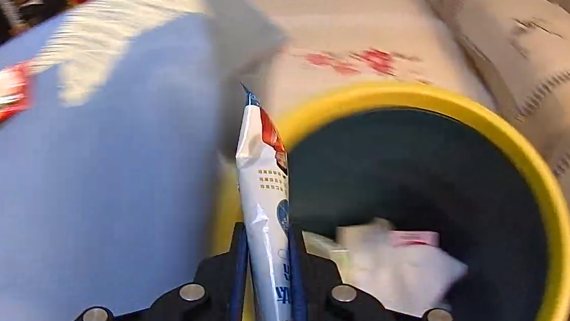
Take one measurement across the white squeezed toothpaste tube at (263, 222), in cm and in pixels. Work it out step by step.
True span: about 1.6 cm
Opposite edges: (243, 223), (287, 221)
Span in the image = sqrt((287 - 243)^2 + (223 - 221)^2) = 44 px
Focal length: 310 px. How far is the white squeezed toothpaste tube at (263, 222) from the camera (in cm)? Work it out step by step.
Depth = focal length * true span / span in the image = 310 * 1.6 / 44 = 11.3 cm
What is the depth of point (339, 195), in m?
0.278
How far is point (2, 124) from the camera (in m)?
0.211
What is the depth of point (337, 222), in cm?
31.3
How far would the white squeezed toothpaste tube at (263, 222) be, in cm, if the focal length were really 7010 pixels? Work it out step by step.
Depth = focal length * true span / span in the image = 7010 * 1.6 / 44 = 254.9 cm
